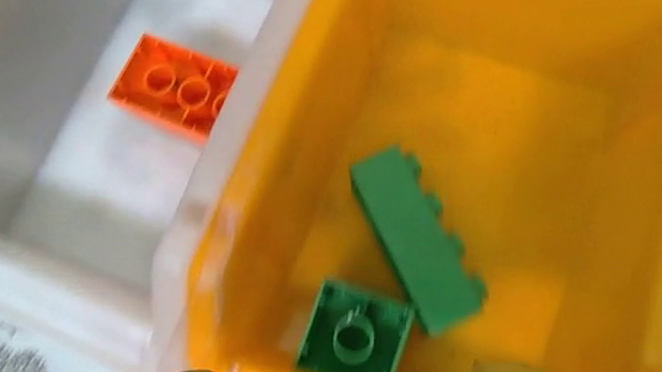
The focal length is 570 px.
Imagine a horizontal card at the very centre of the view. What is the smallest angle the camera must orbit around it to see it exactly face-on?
17°.
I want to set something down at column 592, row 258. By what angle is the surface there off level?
89°.
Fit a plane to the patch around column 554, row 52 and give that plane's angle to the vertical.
1°.
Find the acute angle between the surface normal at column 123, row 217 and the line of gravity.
1°.
